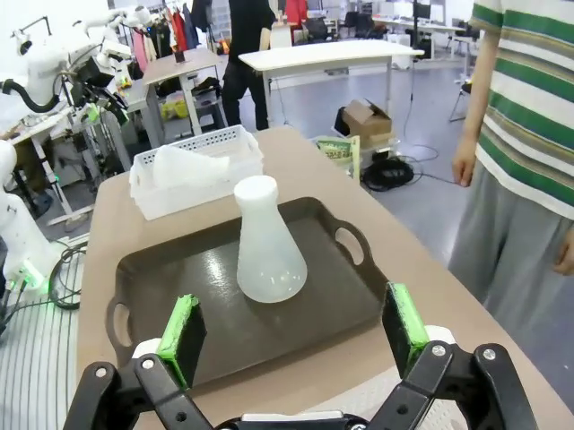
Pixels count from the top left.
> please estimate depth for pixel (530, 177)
0.490 m
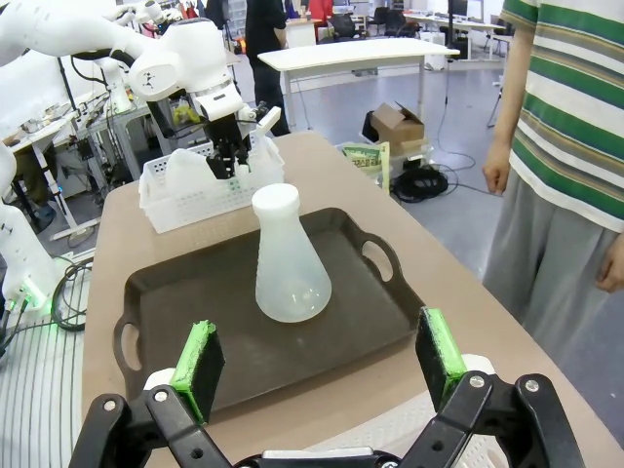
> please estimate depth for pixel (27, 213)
2.378 m
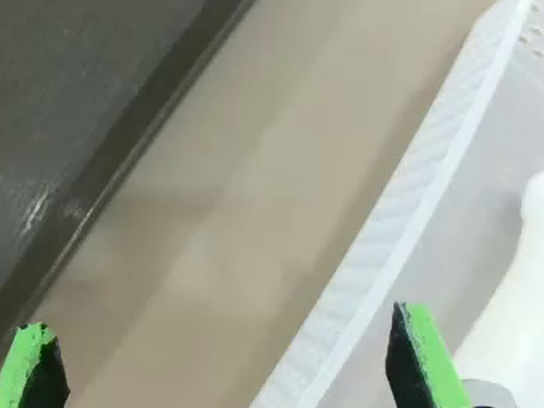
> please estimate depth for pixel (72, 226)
0.232 m
